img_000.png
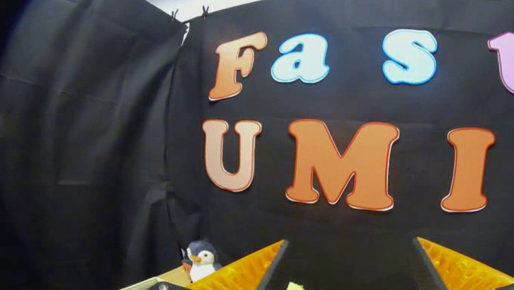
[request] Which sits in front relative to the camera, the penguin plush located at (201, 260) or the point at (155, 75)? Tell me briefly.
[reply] The penguin plush located at (201, 260) is closer to the camera.
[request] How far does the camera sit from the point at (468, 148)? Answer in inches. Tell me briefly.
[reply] Roughly 21.1 inches from the viewpoint.
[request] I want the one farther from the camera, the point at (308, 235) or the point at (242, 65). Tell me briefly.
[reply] The point at (242, 65) is the farther one.
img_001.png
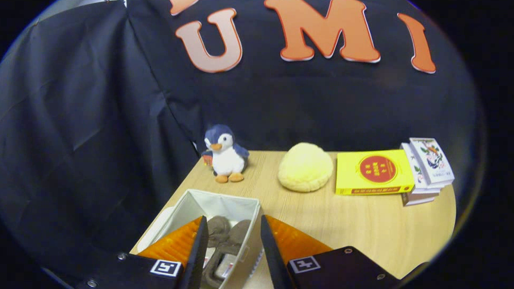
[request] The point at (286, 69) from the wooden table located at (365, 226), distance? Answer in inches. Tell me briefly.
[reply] Estimated: 25.1 inches.
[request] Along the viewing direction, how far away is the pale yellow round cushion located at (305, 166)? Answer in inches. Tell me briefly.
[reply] About 18.6 inches.
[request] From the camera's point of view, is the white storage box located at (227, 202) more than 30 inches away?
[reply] No
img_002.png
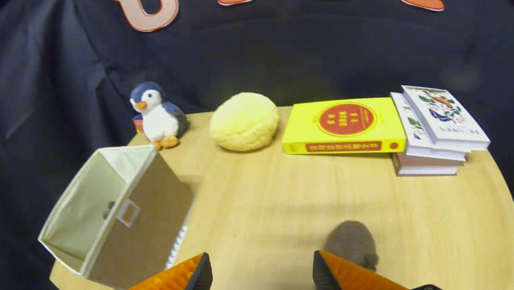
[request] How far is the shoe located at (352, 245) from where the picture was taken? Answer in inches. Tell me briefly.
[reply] Estimated at 9.6 inches.
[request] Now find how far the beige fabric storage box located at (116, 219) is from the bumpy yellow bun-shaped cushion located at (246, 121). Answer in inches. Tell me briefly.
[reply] Around 13.3 inches, point to point.
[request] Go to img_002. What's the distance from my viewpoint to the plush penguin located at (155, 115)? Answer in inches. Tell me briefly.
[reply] It's roughly 23.3 inches from the lens.
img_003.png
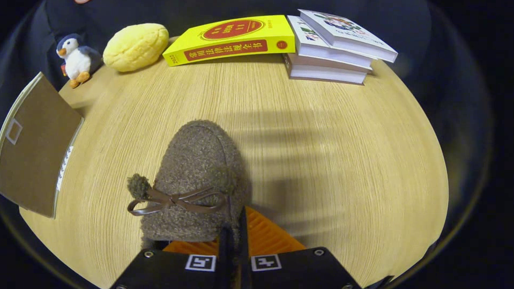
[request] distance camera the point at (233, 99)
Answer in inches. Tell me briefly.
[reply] It's roughly 10.2 inches from the lens.
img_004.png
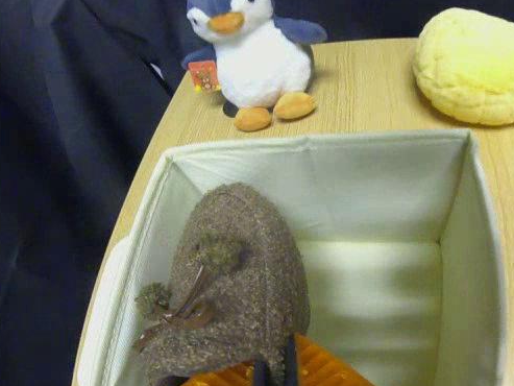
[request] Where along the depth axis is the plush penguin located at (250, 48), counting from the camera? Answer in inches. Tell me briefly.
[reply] I'd estimate 14.5 inches.
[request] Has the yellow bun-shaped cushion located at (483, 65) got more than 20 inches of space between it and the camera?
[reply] No
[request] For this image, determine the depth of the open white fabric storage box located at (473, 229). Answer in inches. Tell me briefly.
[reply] I'd say 6.2 inches.
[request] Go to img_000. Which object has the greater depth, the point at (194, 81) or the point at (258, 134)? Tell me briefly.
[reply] The farther one is the point at (194, 81).
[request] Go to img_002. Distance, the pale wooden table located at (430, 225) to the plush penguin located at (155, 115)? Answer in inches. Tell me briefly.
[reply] Just about 28.6 inches.
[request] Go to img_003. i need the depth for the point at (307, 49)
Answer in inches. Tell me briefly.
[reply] I'd estimate 10.0 inches.
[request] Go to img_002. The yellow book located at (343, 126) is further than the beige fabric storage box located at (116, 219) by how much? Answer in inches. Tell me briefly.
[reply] 8.5 inches farther.
